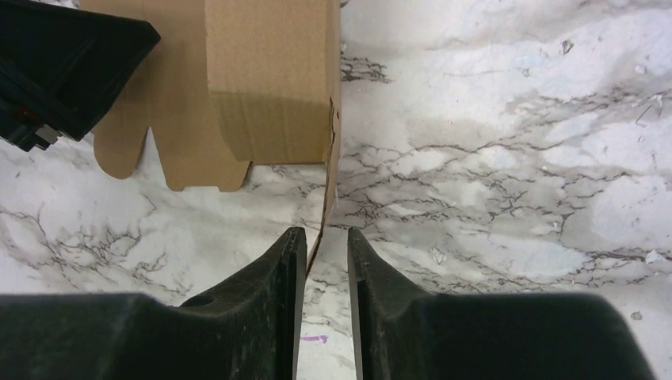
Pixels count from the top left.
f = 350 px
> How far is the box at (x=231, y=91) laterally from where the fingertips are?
3.5 centimeters to the left.
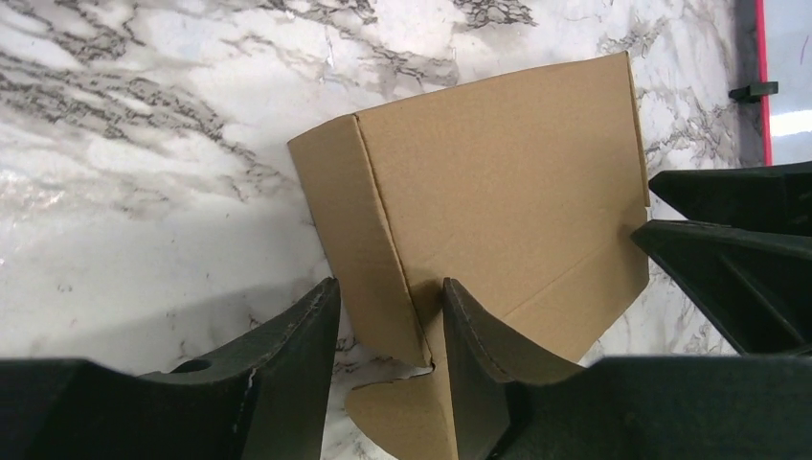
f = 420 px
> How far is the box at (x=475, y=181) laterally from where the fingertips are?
3.2 centimeters to the right.
